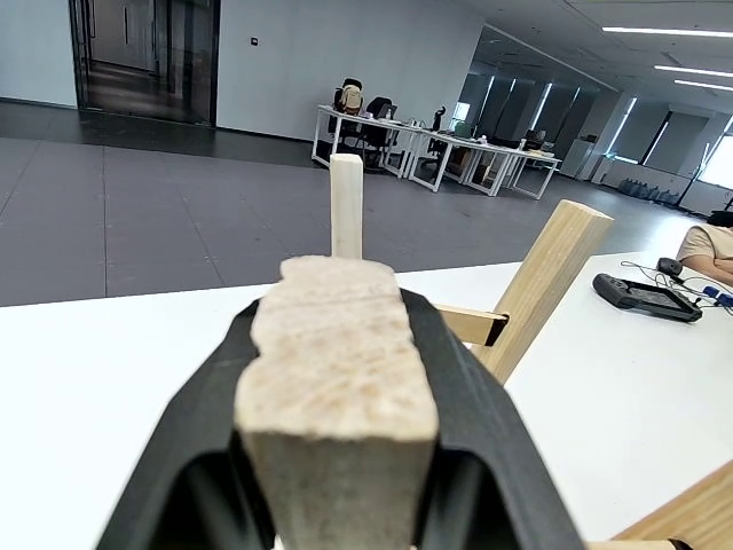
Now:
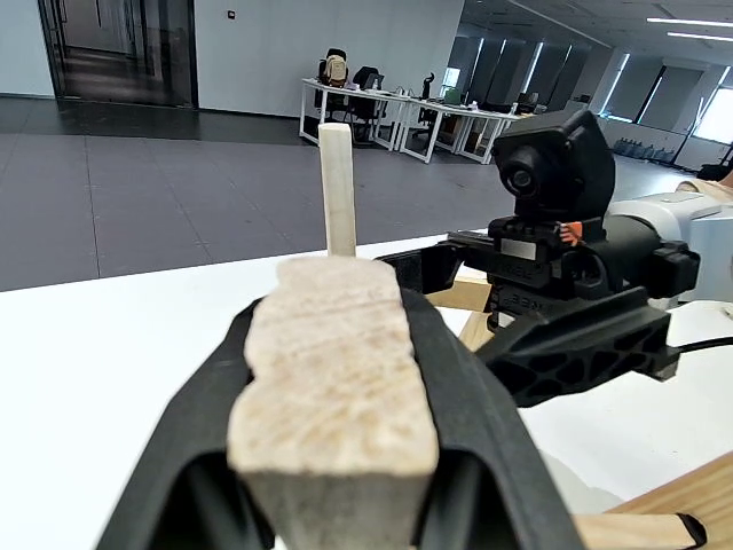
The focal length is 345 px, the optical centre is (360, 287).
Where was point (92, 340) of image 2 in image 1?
[110, 360]
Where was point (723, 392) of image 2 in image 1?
out of view
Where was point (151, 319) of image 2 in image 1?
[170, 340]
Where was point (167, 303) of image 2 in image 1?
[187, 324]
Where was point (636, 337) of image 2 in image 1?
moved
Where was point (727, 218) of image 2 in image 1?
out of view
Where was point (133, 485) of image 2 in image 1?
on the gripper
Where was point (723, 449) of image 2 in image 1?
out of view
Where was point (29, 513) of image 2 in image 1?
out of view
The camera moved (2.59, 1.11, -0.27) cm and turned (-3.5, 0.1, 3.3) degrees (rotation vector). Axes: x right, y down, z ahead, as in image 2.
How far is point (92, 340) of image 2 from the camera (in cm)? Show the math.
Same point in image 1: (110, 360)
Lens distortion: small
Without the rotation = (110, 360) rotated by (3.5, -0.1, -3.3) degrees = (116, 352)
Parallax in x = 116 - 92 = 24 px
Pixels from centre = 116 - 360 = -244 px
Depth = (focal length * move right - pixels from centre * move ahead) / parallax = (345 * 2.59 - (-244) * (-0.27)) / 24 = (893.55 - 65.88) / 24 = 827.67 / 24 = 34.5 cm
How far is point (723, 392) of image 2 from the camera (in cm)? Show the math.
Same point in image 1: out of view, so can't triangulate
Estimated depth: about 43.2 cm
